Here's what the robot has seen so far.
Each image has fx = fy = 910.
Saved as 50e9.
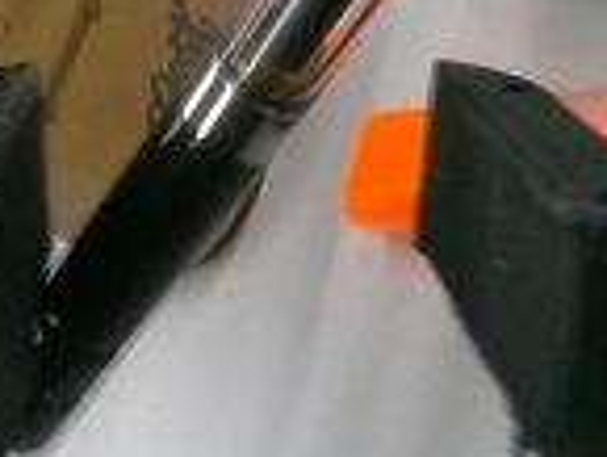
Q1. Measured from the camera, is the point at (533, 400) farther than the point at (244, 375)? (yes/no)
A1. No.

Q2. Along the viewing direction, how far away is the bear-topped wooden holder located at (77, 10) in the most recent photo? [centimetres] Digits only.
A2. 18.7

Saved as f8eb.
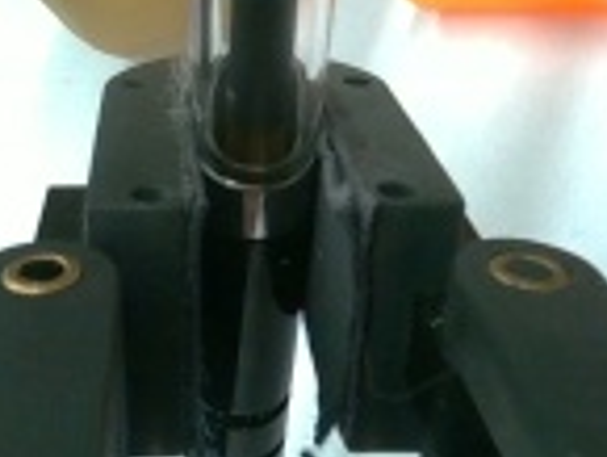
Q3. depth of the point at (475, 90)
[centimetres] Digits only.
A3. 16.0

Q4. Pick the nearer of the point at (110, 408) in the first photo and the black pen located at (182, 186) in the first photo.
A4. black pen located at (182, 186) in the first photo

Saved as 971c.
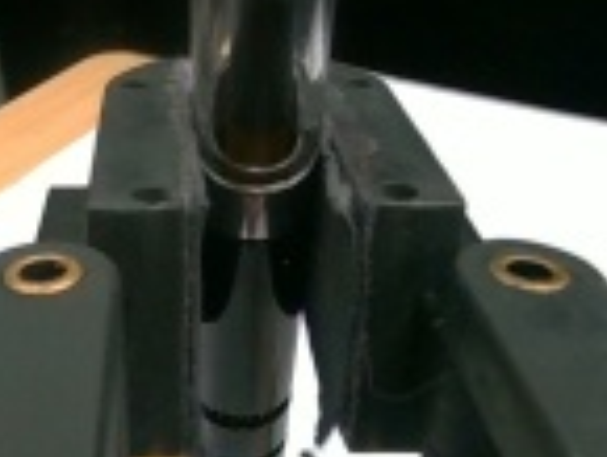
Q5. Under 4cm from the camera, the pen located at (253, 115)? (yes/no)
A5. No.

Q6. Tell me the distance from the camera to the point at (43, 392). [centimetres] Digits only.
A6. 6.1

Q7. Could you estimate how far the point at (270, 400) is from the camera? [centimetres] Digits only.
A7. 11.1

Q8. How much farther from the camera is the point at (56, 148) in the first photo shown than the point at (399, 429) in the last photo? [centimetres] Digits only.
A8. 9.7

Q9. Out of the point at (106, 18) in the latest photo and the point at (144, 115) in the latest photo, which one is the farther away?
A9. point at (106, 18) in the latest photo

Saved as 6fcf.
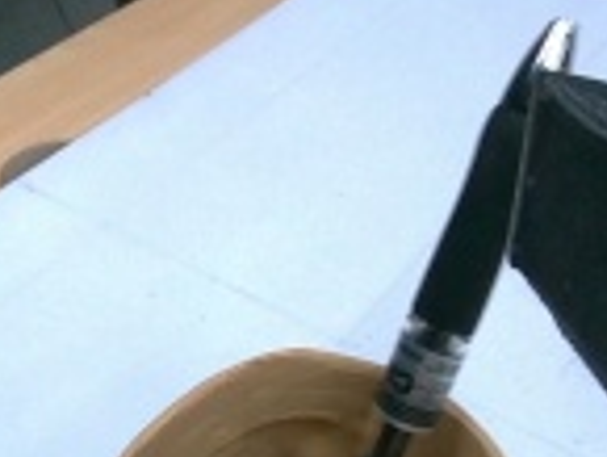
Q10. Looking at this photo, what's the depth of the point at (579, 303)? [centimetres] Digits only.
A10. 10.6

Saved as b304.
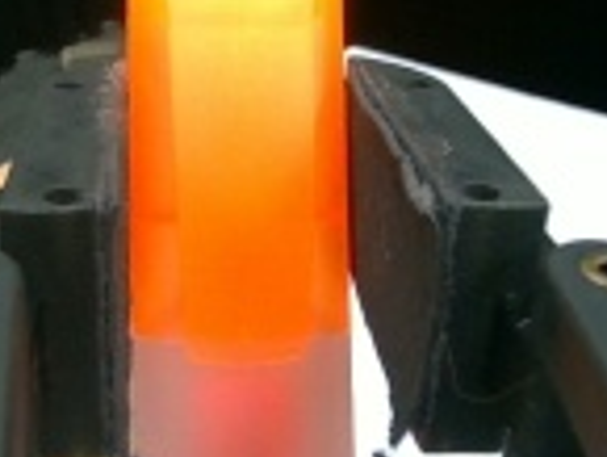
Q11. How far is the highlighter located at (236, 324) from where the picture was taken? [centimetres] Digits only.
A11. 10.1

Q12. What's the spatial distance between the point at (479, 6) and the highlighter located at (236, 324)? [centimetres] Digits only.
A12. 101.6

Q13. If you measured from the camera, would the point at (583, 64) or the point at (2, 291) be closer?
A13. point at (2, 291)

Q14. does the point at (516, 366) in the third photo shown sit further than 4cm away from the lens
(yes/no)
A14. Yes.

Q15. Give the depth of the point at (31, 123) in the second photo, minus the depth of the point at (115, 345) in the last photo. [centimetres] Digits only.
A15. 18.2

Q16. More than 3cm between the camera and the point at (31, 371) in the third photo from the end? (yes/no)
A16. Yes.

